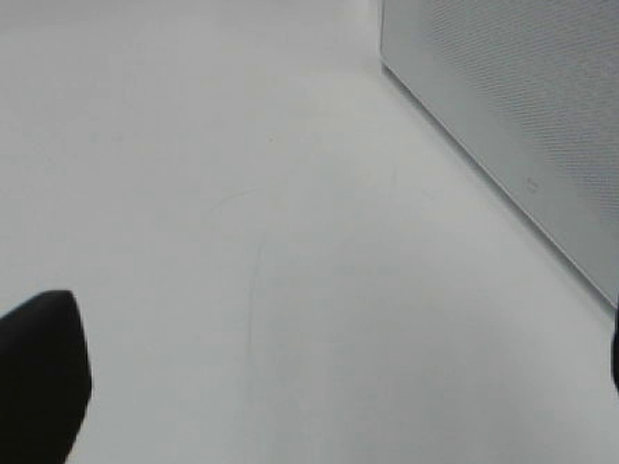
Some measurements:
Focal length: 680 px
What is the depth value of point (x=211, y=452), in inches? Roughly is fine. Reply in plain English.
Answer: Roughly 14 inches.
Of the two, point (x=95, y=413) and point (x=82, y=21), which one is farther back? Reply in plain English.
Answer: The more distant is point (x=82, y=21).
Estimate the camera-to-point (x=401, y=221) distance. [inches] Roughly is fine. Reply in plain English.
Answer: Roughly 18 inches.
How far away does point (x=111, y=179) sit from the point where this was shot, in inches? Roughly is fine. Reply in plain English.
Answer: The camera is 19 inches from point (x=111, y=179).
